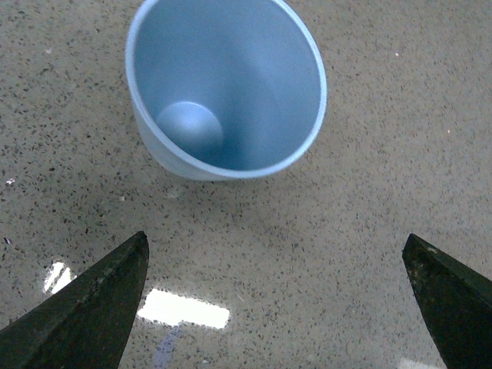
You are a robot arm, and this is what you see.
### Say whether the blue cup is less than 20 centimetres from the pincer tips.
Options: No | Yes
Yes

